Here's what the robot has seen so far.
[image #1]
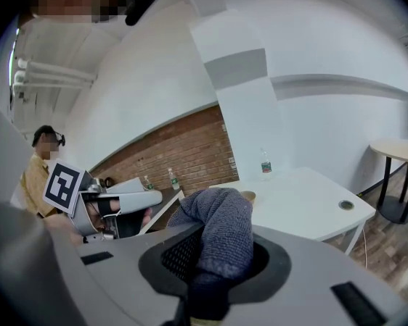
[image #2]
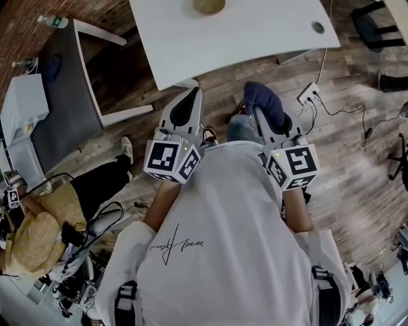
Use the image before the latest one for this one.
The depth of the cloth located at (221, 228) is 68 millimeters.
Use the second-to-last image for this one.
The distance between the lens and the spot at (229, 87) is 694 millimeters.
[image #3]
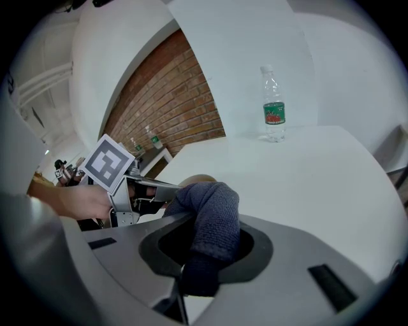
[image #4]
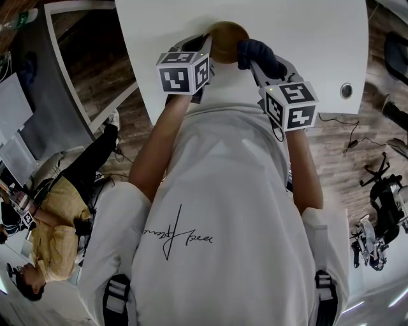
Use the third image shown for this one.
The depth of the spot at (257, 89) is 272 millimeters.
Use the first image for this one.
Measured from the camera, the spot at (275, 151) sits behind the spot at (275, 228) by 400 millimeters.
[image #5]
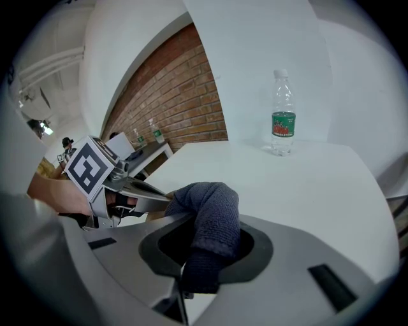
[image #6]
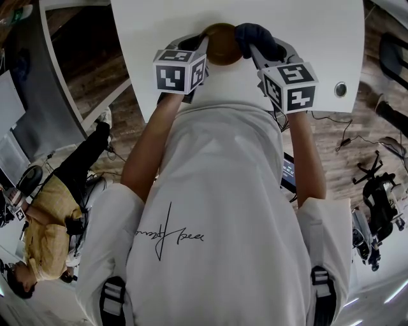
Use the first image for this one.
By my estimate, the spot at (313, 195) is 333 millimeters from the camera.
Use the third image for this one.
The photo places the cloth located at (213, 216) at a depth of 70 millimeters.
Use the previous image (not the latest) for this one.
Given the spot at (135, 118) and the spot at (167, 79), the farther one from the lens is the spot at (135, 118).
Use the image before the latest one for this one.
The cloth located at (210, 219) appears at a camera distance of 69 millimeters.
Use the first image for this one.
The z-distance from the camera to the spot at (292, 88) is 687 millimeters.
